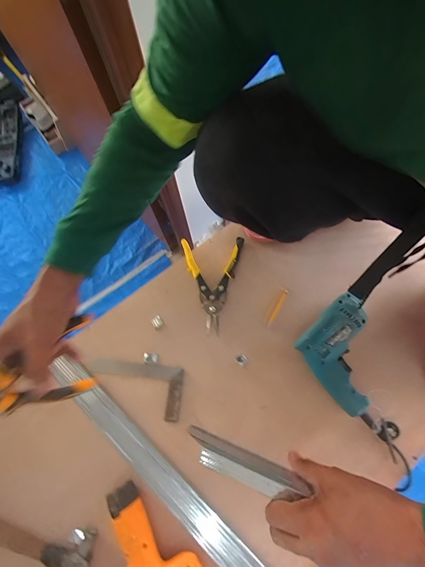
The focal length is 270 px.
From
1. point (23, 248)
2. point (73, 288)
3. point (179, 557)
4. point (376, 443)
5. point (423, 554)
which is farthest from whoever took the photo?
point (23, 248)

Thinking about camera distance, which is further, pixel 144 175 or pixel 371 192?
pixel 144 175

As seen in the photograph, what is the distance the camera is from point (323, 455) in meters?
0.503

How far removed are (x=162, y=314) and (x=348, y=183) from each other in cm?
43.4

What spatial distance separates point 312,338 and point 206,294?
23.3 cm

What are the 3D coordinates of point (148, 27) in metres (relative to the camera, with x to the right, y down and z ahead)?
(-0.133, -0.535, 0.558)

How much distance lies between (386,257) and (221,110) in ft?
0.947

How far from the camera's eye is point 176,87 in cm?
26.6

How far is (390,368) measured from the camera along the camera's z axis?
52.4 centimetres

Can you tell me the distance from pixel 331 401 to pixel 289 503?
0.985 feet

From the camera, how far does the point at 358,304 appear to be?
52.3 centimetres

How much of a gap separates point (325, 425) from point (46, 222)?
1.585 meters

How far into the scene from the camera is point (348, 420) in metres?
0.514

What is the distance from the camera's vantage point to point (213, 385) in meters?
0.547

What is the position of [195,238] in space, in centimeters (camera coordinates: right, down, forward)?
(-8.5, -22.1, 132.5)

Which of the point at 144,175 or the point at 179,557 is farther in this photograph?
the point at 179,557

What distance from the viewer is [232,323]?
1.889 ft

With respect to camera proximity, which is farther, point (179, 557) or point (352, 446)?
point (352, 446)

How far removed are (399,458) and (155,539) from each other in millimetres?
445

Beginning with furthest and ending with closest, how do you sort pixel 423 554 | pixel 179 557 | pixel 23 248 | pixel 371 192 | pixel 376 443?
pixel 23 248 → pixel 376 443 → pixel 179 557 → pixel 371 192 → pixel 423 554

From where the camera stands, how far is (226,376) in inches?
21.78

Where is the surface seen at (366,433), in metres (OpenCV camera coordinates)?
(0.287, 0.279, 0.498)

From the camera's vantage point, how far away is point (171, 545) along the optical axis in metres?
0.446
